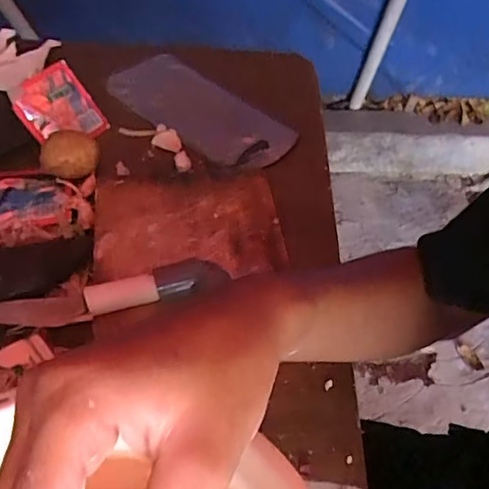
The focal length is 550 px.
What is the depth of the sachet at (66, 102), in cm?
56.5
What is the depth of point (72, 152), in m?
0.519
